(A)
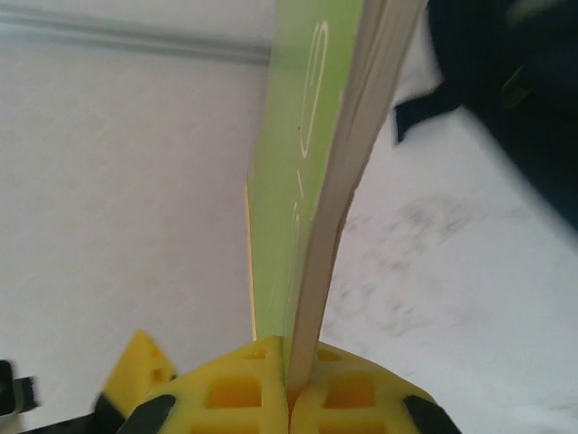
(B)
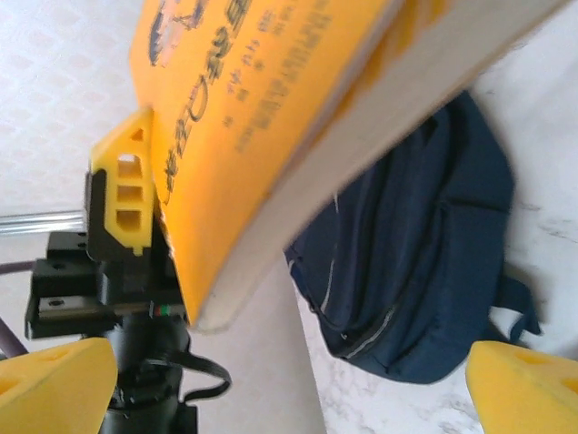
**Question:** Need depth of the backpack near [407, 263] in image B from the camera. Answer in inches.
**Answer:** 9.7

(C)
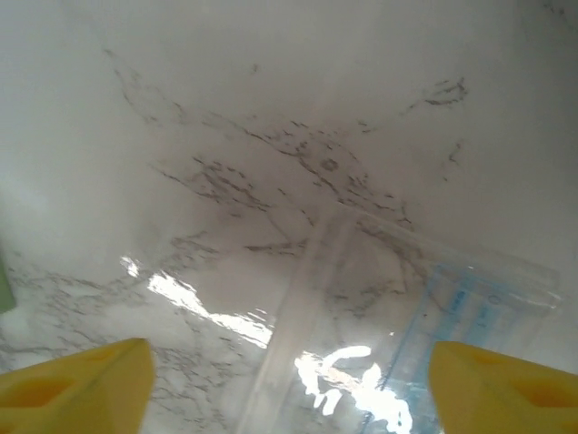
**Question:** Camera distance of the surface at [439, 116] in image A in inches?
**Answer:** 11.5

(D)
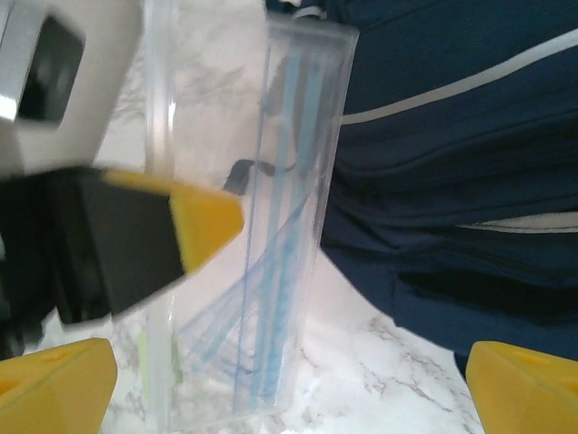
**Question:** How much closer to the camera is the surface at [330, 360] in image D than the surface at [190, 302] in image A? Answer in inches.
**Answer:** 11.7

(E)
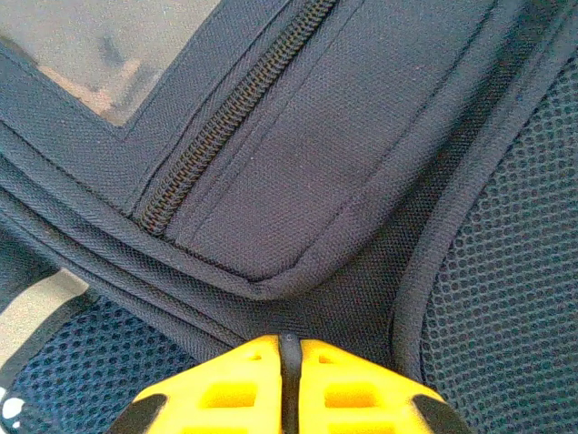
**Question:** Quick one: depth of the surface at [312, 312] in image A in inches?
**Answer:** 2.5

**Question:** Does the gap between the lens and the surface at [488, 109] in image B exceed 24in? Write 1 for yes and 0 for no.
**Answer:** 0

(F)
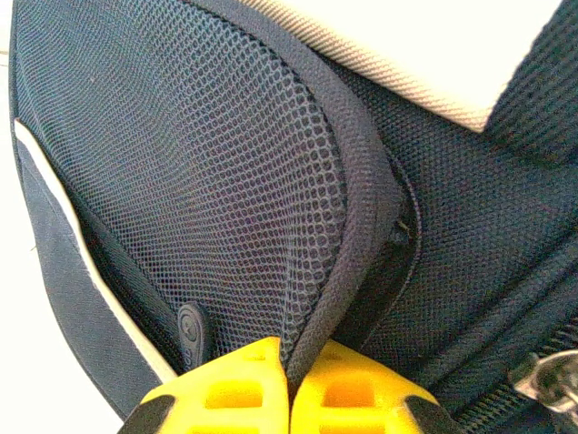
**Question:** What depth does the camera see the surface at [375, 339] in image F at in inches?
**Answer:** 3.7

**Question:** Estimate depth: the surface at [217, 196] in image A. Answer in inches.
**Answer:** 25.2

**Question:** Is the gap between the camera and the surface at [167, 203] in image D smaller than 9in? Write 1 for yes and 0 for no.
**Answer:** 1

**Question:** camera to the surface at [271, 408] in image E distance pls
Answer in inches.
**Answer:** 2.4

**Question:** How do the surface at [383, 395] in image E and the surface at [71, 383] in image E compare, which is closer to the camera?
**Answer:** surface at [383, 395] in image E

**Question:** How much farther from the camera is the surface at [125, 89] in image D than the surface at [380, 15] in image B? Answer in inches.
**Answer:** 22.4

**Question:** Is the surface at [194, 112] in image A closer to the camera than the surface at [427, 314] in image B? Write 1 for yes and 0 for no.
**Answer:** 0

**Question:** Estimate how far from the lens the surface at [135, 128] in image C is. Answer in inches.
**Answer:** 4.8

